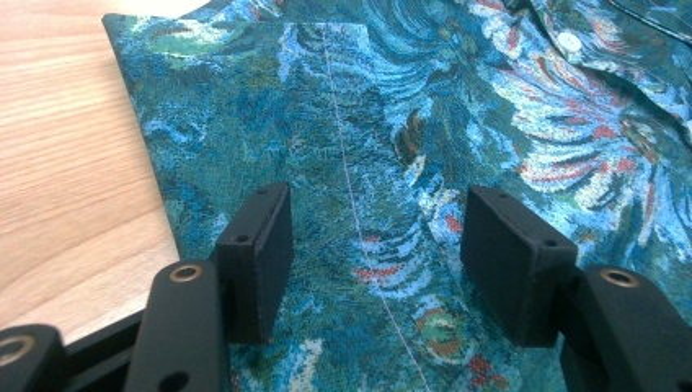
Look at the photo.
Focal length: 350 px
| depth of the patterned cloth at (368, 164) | 0.108 meters |
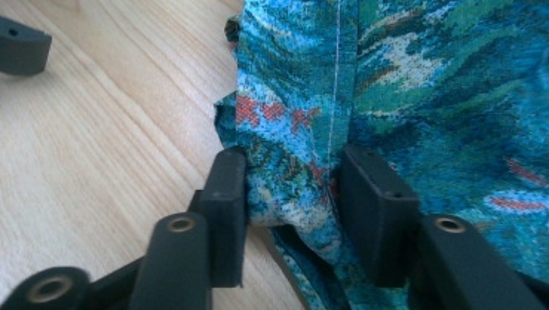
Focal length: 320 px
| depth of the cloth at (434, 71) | 0.115 meters |
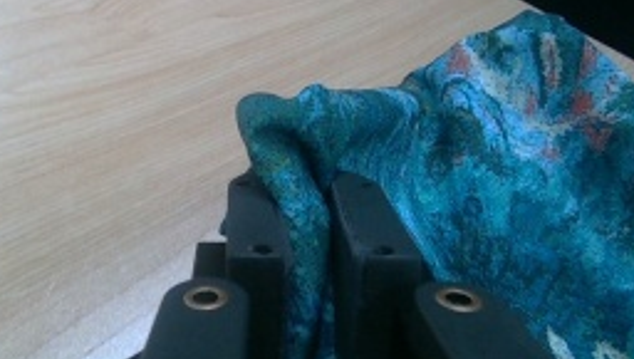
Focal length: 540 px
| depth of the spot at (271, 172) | 0.101 meters |
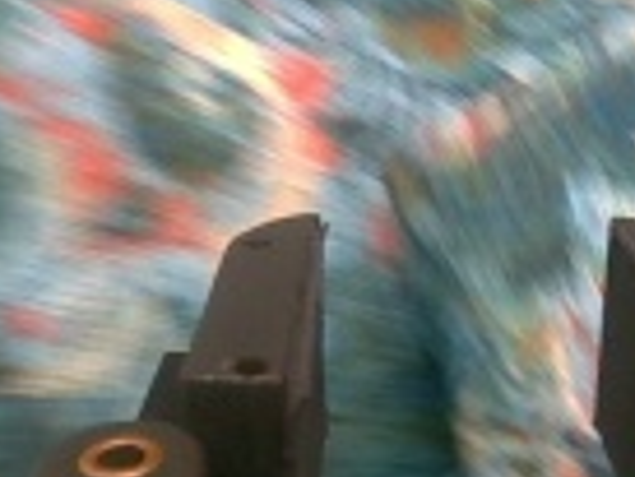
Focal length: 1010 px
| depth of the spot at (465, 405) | 0.127 meters |
